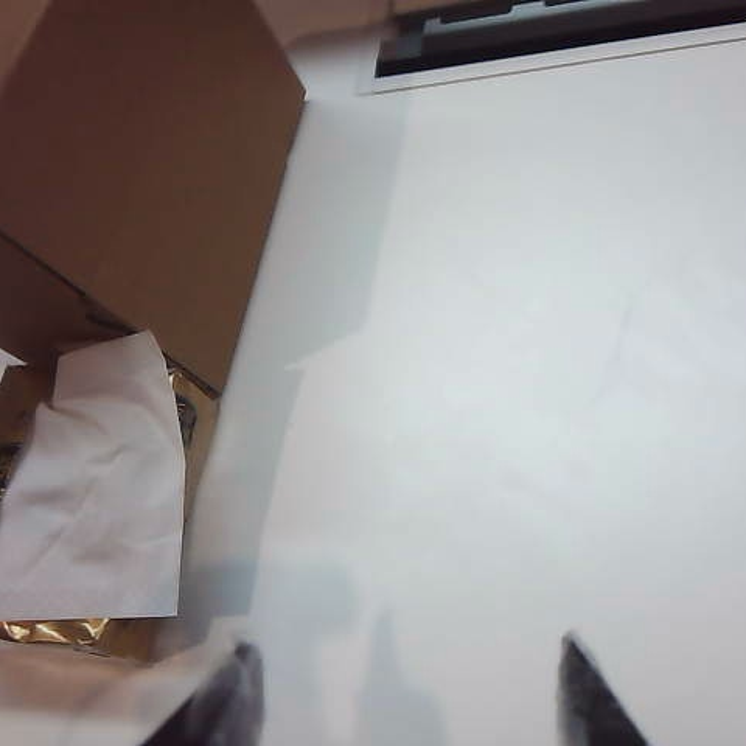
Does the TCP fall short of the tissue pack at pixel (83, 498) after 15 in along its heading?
no
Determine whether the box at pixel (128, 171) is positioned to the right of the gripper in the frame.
no
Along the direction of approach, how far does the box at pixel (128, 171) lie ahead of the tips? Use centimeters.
26.5 cm
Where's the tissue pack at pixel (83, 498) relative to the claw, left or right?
left
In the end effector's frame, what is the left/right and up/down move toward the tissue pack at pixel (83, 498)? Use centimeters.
17.4 cm to the left, 13.5 cm down
